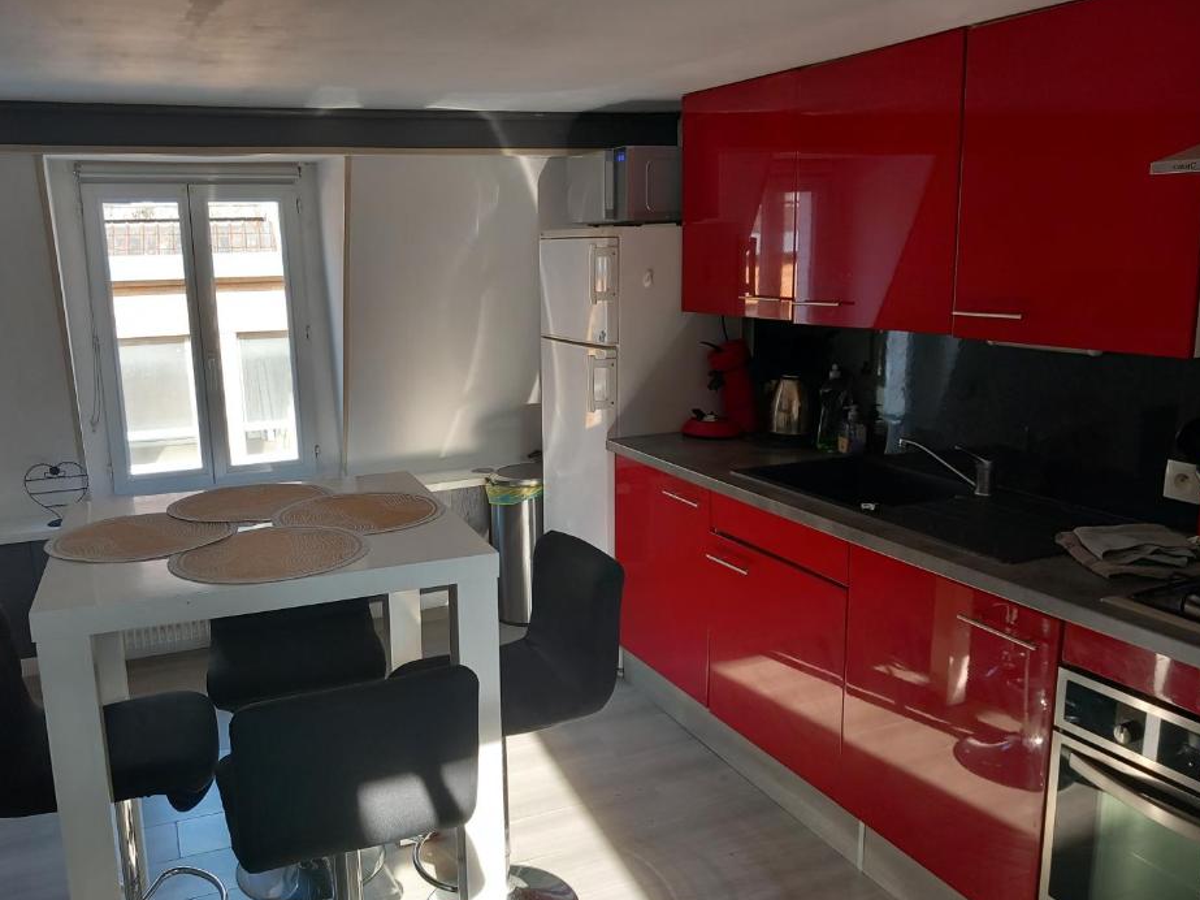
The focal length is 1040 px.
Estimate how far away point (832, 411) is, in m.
3.750
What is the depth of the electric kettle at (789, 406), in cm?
394.7
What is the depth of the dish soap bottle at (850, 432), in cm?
365.0
